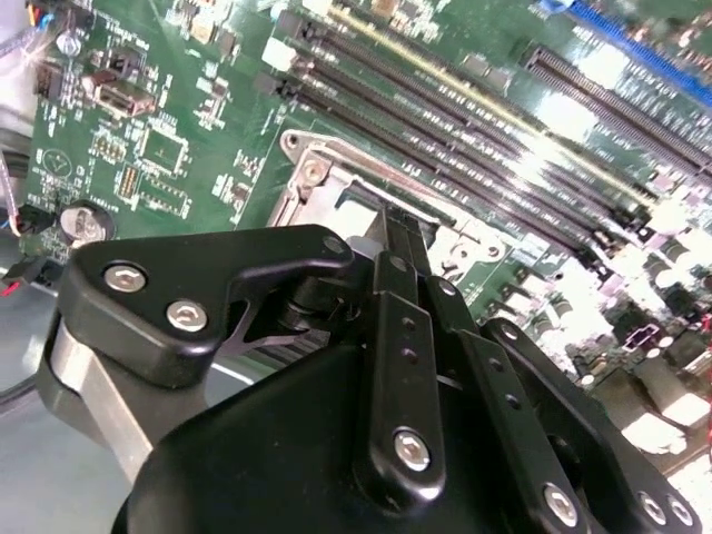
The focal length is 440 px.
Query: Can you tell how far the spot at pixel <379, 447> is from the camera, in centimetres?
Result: 6.2cm from the camera.
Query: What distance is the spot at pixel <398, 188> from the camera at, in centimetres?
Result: Roughly 17.5cm from the viewpoint.
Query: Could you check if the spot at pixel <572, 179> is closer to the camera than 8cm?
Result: No.
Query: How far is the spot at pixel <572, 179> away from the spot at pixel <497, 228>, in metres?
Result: That's roughly 0.033m.
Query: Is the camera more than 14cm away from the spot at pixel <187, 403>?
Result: No.
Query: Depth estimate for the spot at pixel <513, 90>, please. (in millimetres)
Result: About 155mm.
